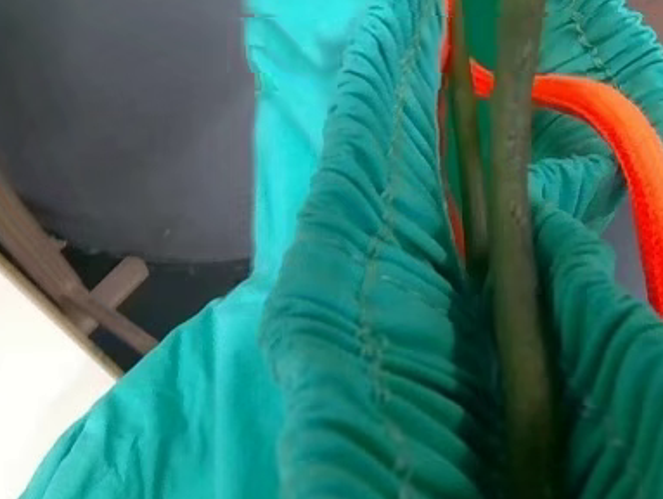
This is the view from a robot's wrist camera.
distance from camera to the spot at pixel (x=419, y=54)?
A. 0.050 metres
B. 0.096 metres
B
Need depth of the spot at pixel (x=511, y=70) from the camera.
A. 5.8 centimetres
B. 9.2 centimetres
B
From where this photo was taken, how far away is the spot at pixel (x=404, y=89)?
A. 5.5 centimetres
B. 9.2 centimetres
B
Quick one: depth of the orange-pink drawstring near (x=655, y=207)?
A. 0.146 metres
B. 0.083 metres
B
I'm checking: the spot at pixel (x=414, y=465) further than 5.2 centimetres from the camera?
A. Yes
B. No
A
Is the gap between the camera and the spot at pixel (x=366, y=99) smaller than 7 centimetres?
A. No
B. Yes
A
